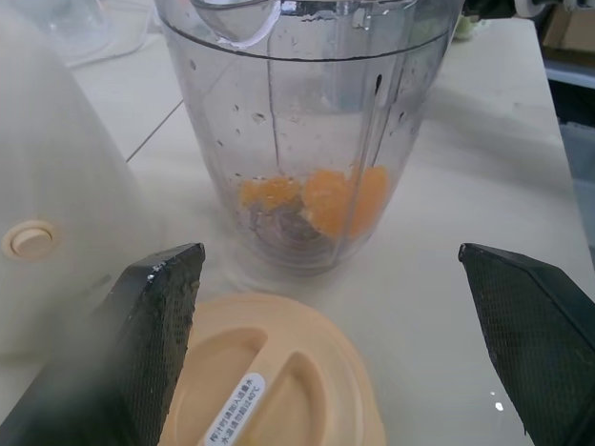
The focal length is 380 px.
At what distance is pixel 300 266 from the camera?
0.24 metres

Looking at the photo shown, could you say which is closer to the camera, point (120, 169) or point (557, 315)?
point (557, 315)

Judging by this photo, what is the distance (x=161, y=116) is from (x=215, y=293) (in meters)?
0.22

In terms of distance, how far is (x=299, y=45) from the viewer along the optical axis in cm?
11.6

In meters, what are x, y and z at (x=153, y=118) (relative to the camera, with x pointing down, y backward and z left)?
(-0.105, -0.372, 0.144)

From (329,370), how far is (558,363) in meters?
0.14

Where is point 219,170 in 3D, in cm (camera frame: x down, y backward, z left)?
(-2.5, -17.9, 3.7)

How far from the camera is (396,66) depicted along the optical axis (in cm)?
13.2

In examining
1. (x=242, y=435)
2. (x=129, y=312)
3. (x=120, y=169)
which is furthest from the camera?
(x=120, y=169)

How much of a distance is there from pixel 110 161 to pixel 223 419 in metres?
0.14

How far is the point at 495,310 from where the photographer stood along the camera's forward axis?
0.08 meters

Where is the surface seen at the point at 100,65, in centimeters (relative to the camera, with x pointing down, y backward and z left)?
(-19.2, -44.9, 23.9)

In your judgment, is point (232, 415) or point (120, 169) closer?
point (232, 415)

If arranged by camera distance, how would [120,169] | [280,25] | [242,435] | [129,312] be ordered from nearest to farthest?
[129,312] < [280,25] < [242,435] < [120,169]

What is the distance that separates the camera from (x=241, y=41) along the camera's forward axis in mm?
117

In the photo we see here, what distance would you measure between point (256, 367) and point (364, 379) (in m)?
0.05

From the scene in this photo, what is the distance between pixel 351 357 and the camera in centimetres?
19.2

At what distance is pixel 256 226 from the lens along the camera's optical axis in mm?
207

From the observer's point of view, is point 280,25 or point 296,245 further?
point 296,245

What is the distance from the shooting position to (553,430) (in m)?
0.06

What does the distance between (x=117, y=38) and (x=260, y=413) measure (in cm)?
51.5

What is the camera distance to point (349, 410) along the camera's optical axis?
17.7 cm

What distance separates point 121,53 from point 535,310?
52.8 cm
